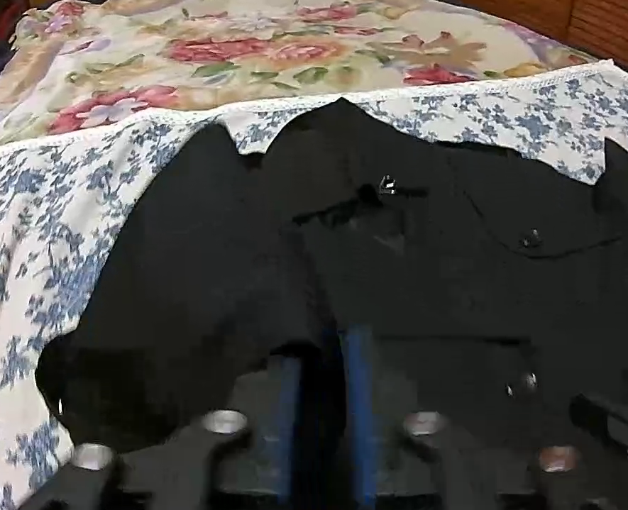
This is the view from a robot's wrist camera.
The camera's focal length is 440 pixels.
Which is nearest the camera out of the spot at 277,489 and the pink floral cover located at 225,47?
Answer:
spot at 277,489
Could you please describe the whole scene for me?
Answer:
A black garment with buttons lies on white fabric with a blue floral print, and a cream cover with pink and red flowers is behind it. Dark gripper parts with blue strips and shiny round fasteners reach in from the bottom, and some brown wood shows at the top right.
Q: distance between the pink floral cover located at 225,47 and the spot at 122,34 (millimeters)? Just the number.
Answer:
350
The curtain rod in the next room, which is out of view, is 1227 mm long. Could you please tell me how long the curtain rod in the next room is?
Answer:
The curtain rod in the next room is 1227 mm long.
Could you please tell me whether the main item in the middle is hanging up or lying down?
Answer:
Lying down
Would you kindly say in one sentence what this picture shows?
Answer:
The picture shows a black buttoned garment lying on floral-patterned fabric, with part of a dark gripper in front of it.
How far does the camera sit from the spot at 122,34 (millimeters)? Just the number.
Answer:
925
Is the spot at 91,173 further back in the scene than the spot at 192,30? Reply YES or NO.
Answer:
NO
